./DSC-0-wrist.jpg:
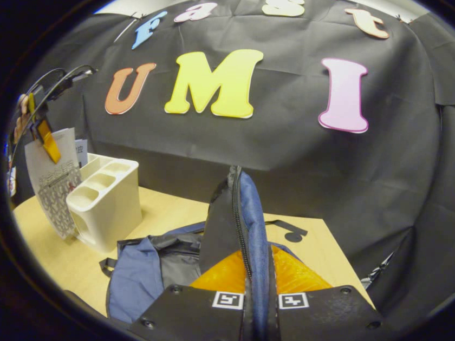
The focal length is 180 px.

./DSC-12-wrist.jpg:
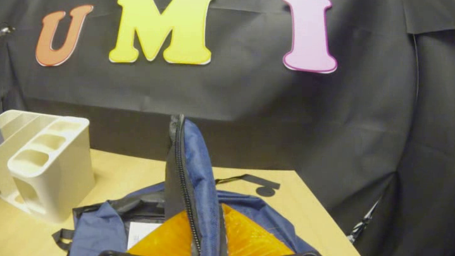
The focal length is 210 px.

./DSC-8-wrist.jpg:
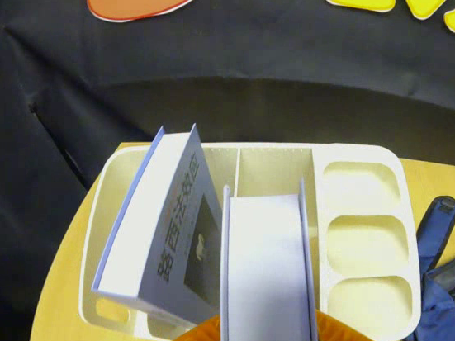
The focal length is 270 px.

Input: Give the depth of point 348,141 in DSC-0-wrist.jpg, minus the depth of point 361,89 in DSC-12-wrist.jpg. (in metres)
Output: -0.105 meters.
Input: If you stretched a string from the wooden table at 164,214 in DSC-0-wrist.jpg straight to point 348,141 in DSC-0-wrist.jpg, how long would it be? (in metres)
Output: Approximately 0.624 meters.
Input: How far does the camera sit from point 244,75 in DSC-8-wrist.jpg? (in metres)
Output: Approximately 0.457 meters.
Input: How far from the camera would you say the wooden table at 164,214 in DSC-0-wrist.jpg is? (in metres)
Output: Approximately 0.528 meters.
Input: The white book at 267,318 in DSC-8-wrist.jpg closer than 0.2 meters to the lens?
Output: Yes.
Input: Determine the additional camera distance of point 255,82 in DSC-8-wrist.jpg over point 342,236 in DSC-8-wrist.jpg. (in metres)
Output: Approximately 0.228 meters.
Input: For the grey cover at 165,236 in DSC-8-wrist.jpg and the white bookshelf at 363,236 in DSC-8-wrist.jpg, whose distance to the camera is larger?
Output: The white bookshelf.
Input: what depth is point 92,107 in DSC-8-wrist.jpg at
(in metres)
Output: Approximately 0.574 meters.
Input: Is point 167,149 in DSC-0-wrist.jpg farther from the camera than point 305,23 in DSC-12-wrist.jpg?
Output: Yes.
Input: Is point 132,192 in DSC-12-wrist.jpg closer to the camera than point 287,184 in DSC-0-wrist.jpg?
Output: Yes.
